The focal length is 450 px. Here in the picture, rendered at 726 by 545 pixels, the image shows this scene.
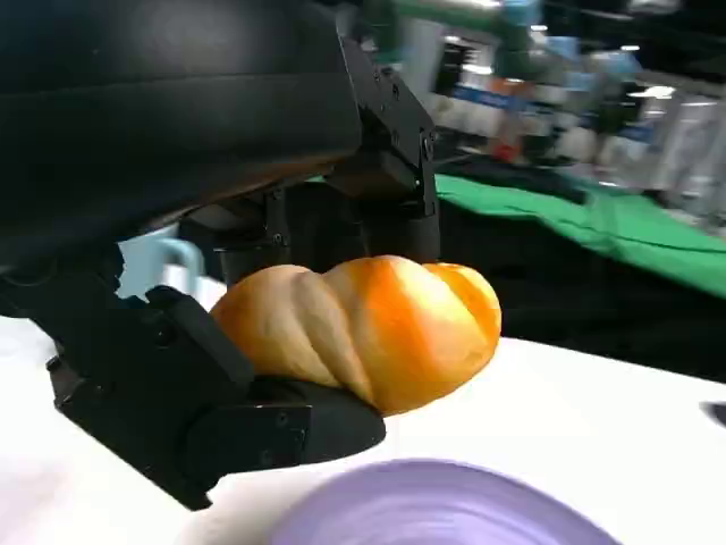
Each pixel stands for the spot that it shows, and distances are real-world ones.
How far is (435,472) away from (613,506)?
13.4cm

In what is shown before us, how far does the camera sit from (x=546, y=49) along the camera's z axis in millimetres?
965

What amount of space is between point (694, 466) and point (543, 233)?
391 millimetres

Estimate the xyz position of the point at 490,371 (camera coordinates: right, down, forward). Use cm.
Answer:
(11.1, 9.0, 41.0)

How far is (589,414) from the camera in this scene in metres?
0.38

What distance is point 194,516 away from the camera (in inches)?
8.48

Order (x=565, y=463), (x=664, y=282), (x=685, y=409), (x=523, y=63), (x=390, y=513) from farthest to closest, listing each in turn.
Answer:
(x=523, y=63) → (x=664, y=282) → (x=685, y=409) → (x=565, y=463) → (x=390, y=513)

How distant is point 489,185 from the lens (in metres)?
0.94

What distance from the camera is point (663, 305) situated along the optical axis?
2.133 feet

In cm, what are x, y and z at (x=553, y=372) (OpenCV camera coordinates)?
(17.8, 9.6, 43.2)

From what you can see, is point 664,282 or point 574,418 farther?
point 664,282

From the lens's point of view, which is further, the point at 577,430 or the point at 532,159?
the point at 532,159

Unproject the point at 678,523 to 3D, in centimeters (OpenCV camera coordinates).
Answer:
(19.4, 15.7, 27.7)

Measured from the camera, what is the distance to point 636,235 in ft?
2.25

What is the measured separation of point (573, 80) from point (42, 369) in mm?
1114

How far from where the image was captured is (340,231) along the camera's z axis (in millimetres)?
686

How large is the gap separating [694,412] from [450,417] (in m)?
0.26

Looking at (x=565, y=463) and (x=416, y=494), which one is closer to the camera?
(x=416, y=494)

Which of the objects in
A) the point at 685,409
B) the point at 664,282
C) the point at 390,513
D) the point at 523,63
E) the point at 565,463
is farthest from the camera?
the point at 523,63

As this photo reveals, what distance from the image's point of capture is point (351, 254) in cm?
69.7

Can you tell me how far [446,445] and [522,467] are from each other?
52mm

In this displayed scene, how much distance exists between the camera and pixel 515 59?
98.1cm

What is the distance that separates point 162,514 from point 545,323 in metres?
0.60
